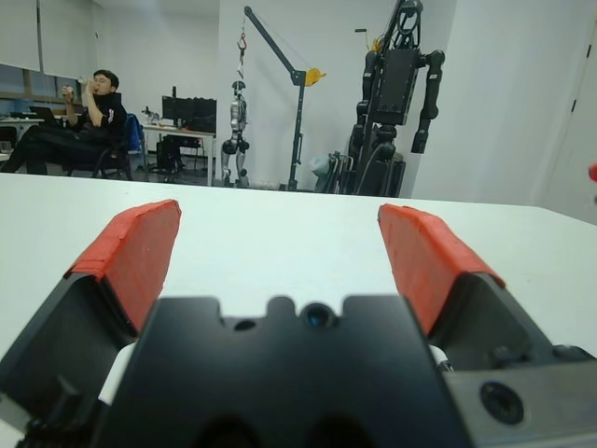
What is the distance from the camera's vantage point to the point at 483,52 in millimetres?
2318

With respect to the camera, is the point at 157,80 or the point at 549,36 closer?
the point at 549,36

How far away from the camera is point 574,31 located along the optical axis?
221.7 centimetres

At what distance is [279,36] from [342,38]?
60.8 cm

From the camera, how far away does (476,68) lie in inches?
92.84

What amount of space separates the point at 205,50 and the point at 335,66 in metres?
1.817

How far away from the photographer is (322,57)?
2.737 metres

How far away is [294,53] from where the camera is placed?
2.731 meters

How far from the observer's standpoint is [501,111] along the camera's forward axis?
2.459 meters

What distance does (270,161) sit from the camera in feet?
10.066

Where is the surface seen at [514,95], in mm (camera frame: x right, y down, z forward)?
(2049, -1218, 2413)

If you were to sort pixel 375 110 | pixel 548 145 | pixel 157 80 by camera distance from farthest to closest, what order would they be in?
pixel 157 80 → pixel 548 145 → pixel 375 110

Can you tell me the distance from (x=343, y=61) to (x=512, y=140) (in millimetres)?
1732

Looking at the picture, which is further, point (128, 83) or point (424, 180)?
point (128, 83)

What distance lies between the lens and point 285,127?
2.941 m

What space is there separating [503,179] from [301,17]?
2.450 meters

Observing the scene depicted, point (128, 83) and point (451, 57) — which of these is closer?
point (451, 57)

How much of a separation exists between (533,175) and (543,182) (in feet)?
0.453

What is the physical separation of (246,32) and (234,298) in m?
3.111

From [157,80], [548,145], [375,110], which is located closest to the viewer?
[375,110]

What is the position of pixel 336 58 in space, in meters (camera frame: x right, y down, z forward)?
(0.543, -1.720, 2.733)

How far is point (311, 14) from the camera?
103.25 inches

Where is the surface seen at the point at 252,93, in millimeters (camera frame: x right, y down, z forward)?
(-287, -1430, 2849)
